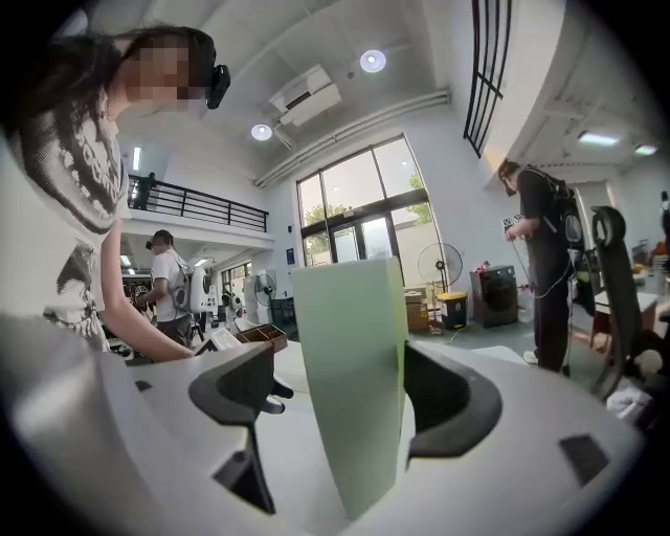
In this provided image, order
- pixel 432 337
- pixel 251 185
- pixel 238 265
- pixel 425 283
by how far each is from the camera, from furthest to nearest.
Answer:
pixel 238 265 → pixel 251 185 → pixel 425 283 → pixel 432 337

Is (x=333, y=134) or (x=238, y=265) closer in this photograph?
(x=333, y=134)

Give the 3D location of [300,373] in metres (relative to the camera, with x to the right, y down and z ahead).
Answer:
(-0.121, 0.396, 0.493)

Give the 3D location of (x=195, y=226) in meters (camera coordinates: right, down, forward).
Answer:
(-3.042, -0.800, 2.730)

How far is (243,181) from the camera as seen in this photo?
4337 mm

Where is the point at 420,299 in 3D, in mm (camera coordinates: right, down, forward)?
(1411, 605, 2369)

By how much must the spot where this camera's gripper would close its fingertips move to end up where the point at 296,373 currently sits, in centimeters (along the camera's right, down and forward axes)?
(-12.9, 34.4, 38.6)

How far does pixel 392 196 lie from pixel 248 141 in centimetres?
465.8

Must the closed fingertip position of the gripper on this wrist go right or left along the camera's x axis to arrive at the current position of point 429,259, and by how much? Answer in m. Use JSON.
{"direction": "right", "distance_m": 1.910}

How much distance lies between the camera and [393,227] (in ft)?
11.209

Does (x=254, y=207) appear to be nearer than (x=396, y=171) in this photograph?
No

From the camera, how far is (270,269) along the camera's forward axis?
4.871 meters

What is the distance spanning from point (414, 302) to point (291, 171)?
198.12 inches

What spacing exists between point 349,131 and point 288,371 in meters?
4.708

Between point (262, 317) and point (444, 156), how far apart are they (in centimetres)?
620.8

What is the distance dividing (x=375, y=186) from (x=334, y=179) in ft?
4.214

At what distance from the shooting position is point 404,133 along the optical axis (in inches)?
118.99

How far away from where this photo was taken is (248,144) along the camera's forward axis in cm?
398.3

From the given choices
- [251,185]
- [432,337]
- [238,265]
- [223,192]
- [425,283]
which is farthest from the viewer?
[238,265]

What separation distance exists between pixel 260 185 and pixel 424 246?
536.1 centimetres

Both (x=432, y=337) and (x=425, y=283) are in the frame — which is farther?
(x=425, y=283)

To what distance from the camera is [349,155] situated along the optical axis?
3963 millimetres

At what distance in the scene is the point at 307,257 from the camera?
4.575 metres

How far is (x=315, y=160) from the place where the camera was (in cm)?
414.6

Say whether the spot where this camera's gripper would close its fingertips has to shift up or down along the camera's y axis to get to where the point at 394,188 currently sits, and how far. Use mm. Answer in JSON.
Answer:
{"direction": "up", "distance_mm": 1820}

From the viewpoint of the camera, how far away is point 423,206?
3.103 meters

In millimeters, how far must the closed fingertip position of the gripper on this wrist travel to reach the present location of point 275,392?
294
